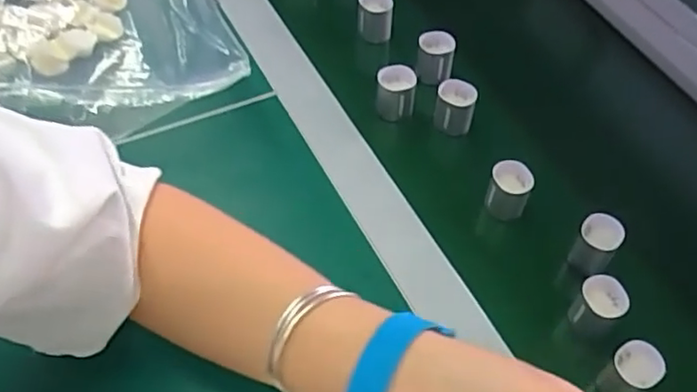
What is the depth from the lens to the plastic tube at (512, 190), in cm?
45.3
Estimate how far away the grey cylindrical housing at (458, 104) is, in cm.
49.4
